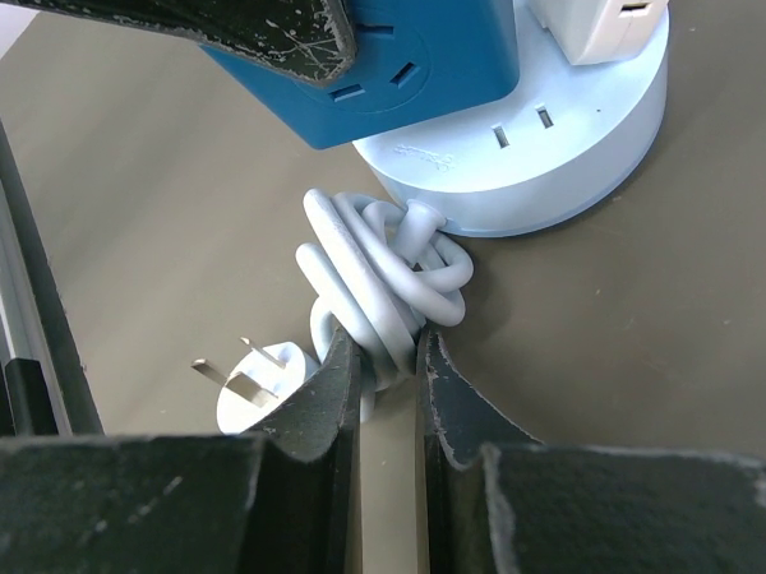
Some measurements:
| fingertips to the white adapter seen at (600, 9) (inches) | 4 |
